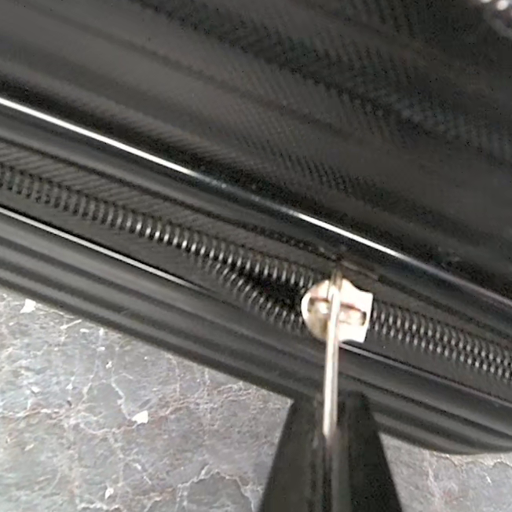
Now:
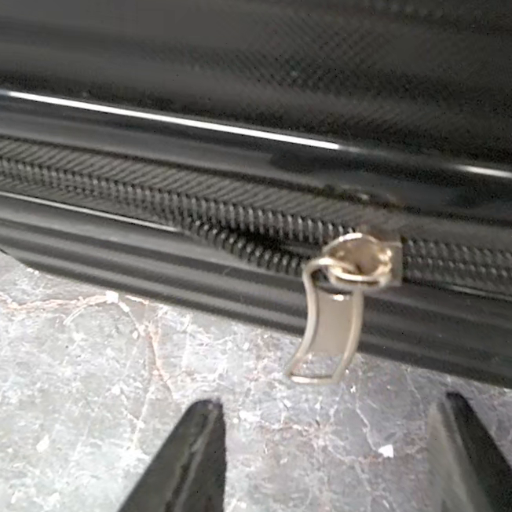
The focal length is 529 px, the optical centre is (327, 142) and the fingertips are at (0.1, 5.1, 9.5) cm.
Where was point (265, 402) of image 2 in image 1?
[9, 391]
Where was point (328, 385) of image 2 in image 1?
[82, 365]
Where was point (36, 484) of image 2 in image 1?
out of view
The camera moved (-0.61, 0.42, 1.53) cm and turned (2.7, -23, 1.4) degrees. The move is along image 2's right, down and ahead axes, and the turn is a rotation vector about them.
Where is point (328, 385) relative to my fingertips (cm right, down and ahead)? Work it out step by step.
Same point in image 1: (82, 365)
Lens distortion: small, but non-square pixels can throw off triangulation
Depth ≈ 18.2 cm
Right of the camera ≈ 0.0 cm
Down from the camera ≈ 7.8 cm
Offset = (right, down, depth) - fingertips = (0.0, 7.8, 18.2) - (0.1, 5.1, 9.5) = (-0.1, 2.7, 8.7) cm
Is that point where the fingertips would close? no
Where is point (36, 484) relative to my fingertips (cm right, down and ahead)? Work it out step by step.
Same point in image 1: out of view, so can't triangulate
Depth ≈ 16.9 cm
Right of the camera ≈ -9.3 cm
Down from the camera ≈ 10.2 cm
Offset = (right, down, depth) - fingertips = (-9.3, 10.2, 16.9) - (0.1, 5.1, 9.5) = (-9.4, 5.1, 7.4) cm
Is that point where the fingertips would close? no
